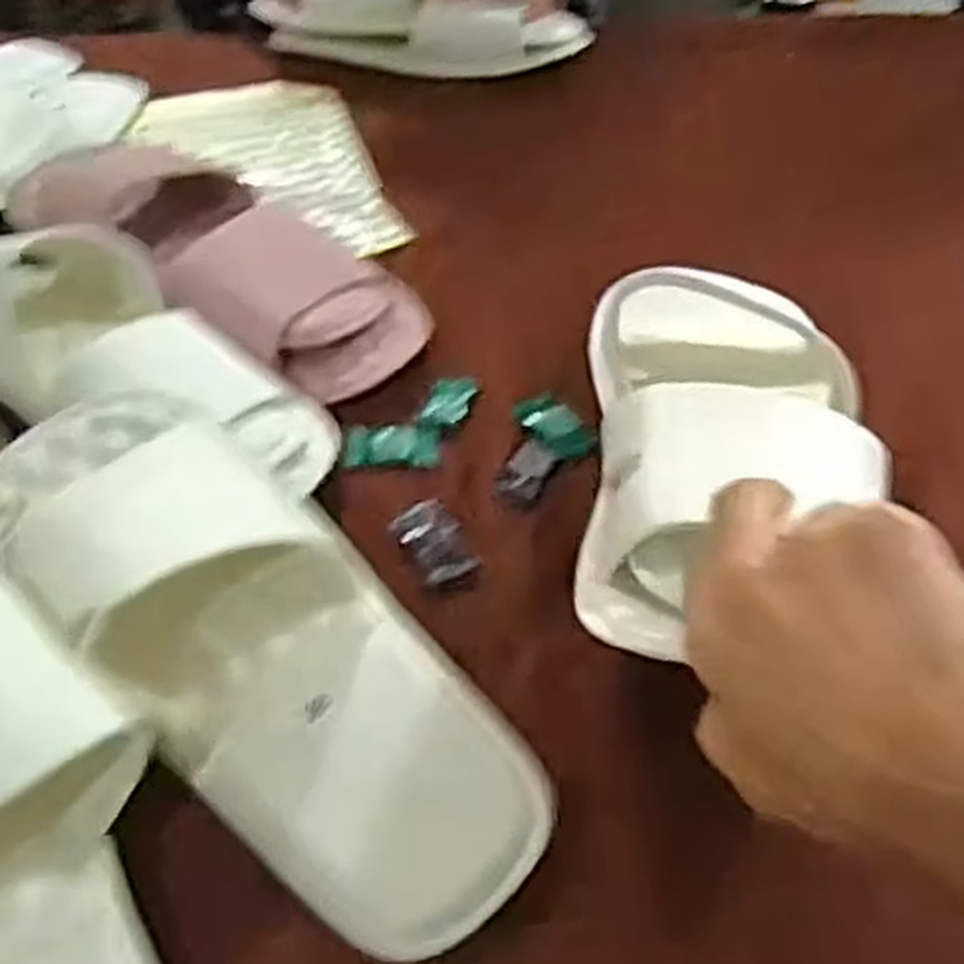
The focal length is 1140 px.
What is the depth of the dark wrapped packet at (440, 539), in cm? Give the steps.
Opposite edges: (415, 503), (466, 586)
Physical size parallel to the image plane: about 4.2 cm
Size in pixels = sqrt((466 - 415)^2 + (586 - 503)^2) = 97 px
Distance = focal length * physical size / size in pixels = 1140 * 4.2 / 97 = 49.4 cm
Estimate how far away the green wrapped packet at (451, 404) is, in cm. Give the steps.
Opposite edges: (461, 377), (436, 430)
Physical size parallel to the image plane: about 2.9 cm
Size in pixels = sqrt((461 - 436)^2 + (430 - 377)^2) = 59 px
Distance = focal length * physical size / size in pixels = 1140 * 2.9 / 59 = 56.0 cm
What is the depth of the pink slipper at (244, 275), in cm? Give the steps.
Opposite edges: (49, 160), (409, 366)
Physical size parallel to the image plane: about 22.2 cm
Size in pixels = sqrt((409 - 49)^2 + (366 - 160)^2) = 415 px
Distance = focal length * physical size / size in pixels = 1140 * 22.2 / 415 = 61.0 cm
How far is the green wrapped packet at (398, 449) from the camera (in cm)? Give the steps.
Opposite edges: (344, 446), (442, 446)
Physical size parallel to the image plane: about 4.7 cm
Size in pixels = 442 - 344 = 98 px
Distance = focal length * physical size / size in pixels = 1140 * 4.7 / 98 = 54.7 cm
